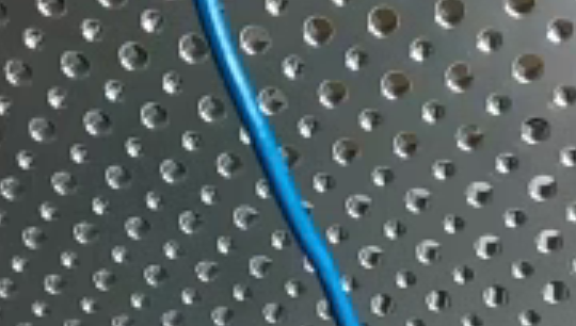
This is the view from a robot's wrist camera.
What's the distance from my viewpoint to the spot at (324, 151) (cm)?
Maybe 31.2 cm.
Tell me the distance between the camera and the spot at (126, 75). (Unit: cm)
About 31.5 cm.
Work out which of the spot at (516, 186) and the spot at (116, 244) is closer to the camera.
The spot at (516, 186), it seems.
What depth would a depth sensor at the camera report for the spot at (100, 215) (cm)?
Around 34.4 cm.
What's the camera's distance to the spot at (203, 231) (cm)?
33.7 cm from the camera.
In this picture, how far from the camera is the spot at (56, 279) (cm)?
It's 36.6 cm away.
how far is the spot at (56, 279) from the spot at (516, 186) in real life
(Unit: cm)
approx 17.5 cm
